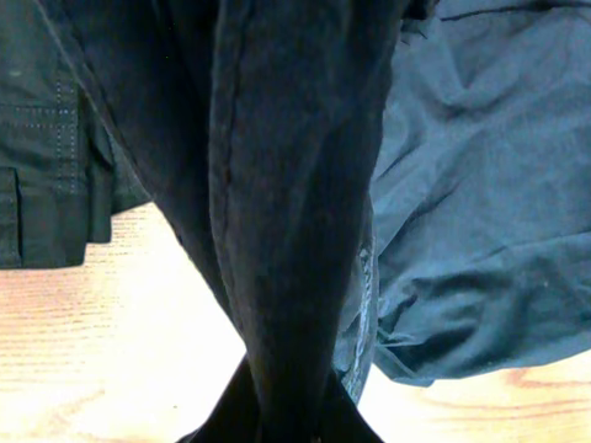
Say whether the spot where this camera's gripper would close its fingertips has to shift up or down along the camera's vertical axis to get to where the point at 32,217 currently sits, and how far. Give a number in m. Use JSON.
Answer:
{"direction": "up", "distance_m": 0.036}

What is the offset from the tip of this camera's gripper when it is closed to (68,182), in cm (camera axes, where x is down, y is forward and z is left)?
(-5.6, 12.4, 12.3)

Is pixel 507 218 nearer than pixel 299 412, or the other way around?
pixel 299 412

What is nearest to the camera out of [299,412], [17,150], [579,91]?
[299,412]

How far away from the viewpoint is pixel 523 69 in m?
0.258

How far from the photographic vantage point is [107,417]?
1.048 feet

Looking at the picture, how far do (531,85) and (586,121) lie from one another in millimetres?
58

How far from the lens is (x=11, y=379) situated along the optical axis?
0.980ft

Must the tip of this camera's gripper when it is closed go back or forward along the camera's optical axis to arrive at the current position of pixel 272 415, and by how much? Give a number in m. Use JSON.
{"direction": "back", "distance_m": 0.029}

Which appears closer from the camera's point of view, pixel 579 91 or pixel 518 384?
pixel 579 91

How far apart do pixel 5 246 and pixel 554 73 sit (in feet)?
1.142

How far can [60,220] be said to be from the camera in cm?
22.0

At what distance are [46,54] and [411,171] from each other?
8.58 inches

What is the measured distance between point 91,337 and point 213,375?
0.324 ft

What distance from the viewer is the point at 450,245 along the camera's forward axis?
0.282 meters

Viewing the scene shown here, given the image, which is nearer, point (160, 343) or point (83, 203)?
point (83, 203)

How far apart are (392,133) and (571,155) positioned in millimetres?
144

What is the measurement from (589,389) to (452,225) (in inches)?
10.00

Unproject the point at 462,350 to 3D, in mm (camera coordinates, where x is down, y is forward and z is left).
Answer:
(94, 293, -121)

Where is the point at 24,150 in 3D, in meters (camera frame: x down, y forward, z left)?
(-0.038, 0.207, 0.145)

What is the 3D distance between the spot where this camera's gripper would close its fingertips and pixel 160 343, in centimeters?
24.4

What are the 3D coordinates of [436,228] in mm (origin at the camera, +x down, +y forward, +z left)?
(5, 278, -97)

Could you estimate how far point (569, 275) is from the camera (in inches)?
12.41

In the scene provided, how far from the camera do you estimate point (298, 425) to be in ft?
0.217

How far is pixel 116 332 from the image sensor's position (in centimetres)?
30.0

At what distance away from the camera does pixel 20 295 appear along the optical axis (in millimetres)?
283

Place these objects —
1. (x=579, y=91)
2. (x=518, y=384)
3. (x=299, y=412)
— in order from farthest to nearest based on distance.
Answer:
(x=518, y=384)
(x=579, y=91)
(x=299, y=412)
